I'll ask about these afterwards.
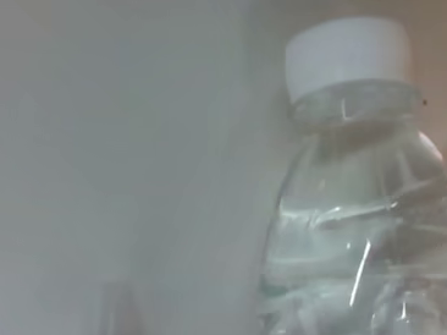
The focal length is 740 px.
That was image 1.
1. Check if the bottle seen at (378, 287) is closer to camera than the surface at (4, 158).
yes
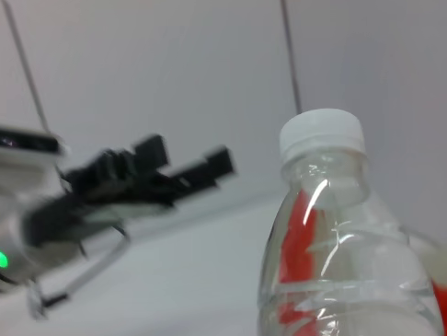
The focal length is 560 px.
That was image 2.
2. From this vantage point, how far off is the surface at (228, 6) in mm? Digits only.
861
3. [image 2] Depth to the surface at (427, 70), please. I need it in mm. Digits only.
636
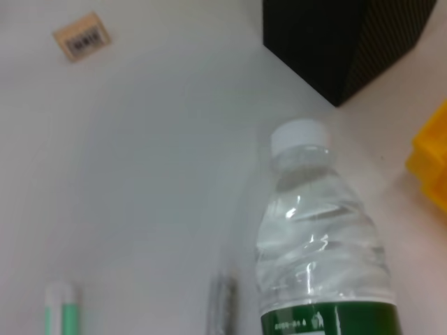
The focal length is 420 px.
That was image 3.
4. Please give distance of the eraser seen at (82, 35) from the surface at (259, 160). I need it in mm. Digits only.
143
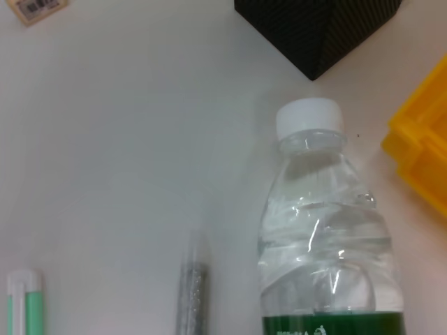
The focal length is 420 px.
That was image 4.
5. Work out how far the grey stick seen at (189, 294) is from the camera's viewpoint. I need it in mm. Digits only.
208
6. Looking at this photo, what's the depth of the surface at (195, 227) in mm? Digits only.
222
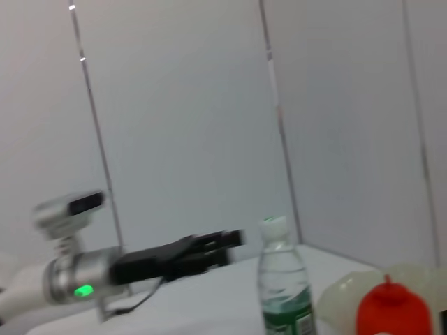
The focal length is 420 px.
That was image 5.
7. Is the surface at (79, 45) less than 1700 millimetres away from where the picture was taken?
yes
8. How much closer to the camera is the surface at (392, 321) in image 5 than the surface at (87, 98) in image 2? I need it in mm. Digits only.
337
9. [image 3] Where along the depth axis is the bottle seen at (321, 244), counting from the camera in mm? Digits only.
169
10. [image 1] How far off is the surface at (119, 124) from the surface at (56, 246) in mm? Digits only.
39
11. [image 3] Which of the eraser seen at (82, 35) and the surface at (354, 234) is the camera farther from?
eraser seen at (82, 35)
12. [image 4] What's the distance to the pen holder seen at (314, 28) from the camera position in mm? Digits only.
212
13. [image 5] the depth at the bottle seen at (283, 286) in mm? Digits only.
462
